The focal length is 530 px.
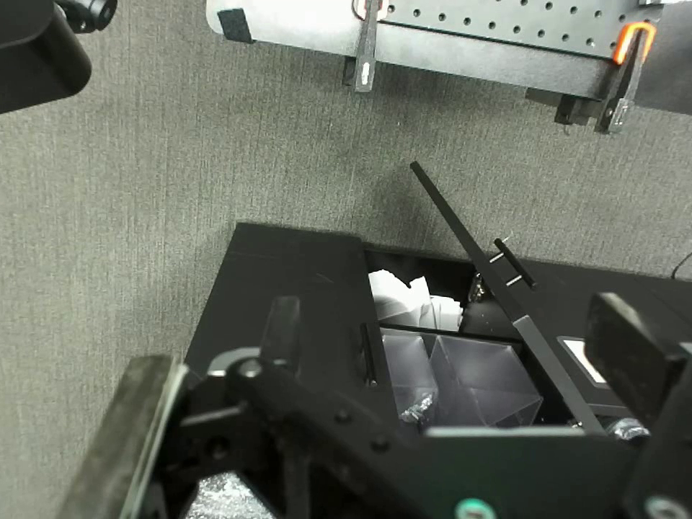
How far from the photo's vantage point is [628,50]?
564 mm

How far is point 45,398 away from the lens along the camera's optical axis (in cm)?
159.5

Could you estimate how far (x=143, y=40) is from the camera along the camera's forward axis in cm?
122.3

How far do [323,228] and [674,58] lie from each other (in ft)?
3.128

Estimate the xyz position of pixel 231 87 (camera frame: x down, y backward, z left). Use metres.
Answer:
(-0.414, -1.275, 0.274)

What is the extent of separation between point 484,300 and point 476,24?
85.6cm

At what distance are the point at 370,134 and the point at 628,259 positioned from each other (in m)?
0.845

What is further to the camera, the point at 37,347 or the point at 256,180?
the point at 37,347

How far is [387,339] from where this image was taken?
101.9 cm

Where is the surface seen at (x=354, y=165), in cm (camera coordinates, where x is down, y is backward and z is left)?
(-24.4, -137.0, -2.2)

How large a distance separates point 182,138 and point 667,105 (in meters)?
1.056

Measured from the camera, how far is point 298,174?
4.494 ft

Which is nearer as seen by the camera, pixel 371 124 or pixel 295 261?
pixel 295 261

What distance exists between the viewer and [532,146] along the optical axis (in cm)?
137.5

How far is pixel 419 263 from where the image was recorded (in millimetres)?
1379

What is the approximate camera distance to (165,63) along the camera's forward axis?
1245mm

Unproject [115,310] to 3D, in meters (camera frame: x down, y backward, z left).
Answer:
(0.143, -1.493, 0.646)

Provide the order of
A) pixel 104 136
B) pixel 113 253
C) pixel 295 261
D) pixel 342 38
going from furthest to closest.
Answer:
pixel 113 253, pixel 104 136, pixel 295 261, pixel 342 38

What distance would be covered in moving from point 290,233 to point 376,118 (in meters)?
0.360

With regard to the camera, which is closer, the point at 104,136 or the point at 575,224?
the point at 104,136

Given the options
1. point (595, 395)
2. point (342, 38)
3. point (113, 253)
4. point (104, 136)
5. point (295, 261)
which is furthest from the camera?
point (113, 253)

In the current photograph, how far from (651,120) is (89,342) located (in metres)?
1.652

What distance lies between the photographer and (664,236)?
59.03 inches
